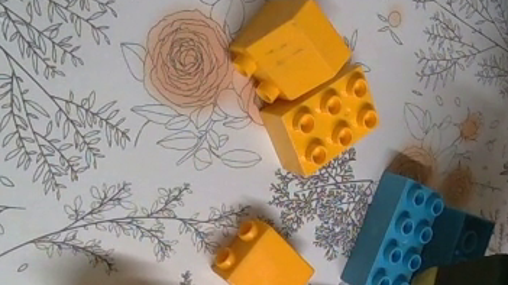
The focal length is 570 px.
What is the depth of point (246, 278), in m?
0.25
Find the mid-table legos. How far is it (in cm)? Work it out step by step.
Position in the image: (314, 119)
Endpoints: (275, 147), (372, 101)
Size in pixels = sqrt((372 - 275)^2 + (147 - 101)^2) = 107 px
Physical size ≈ 5.0 cm
Depth = focal length * physical size / size in pixels = 570 * 5.0 / 107 = 26.6 cm
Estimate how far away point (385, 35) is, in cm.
28.4
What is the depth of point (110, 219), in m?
0.23
